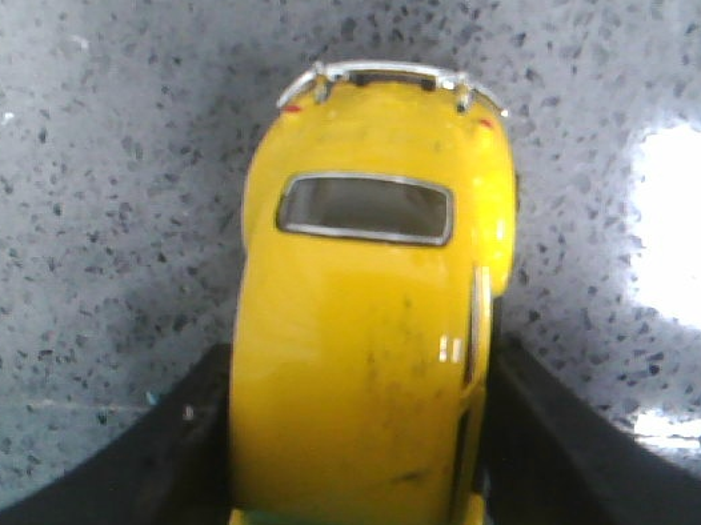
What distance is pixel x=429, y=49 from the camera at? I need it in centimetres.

Depth: 11.5 centimetres.

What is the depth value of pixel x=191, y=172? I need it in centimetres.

12.9 centimetres.

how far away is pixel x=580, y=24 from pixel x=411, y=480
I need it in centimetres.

About 7.8 centimetres, straight-line.

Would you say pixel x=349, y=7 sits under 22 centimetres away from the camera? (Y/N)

Y

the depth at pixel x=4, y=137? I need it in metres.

That's 0.136 metres.

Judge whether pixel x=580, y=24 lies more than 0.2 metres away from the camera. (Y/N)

N

